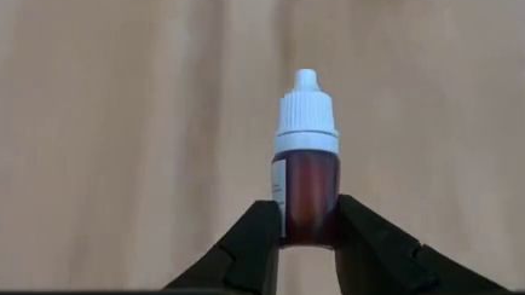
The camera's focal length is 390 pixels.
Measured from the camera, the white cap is 0.10 m away.
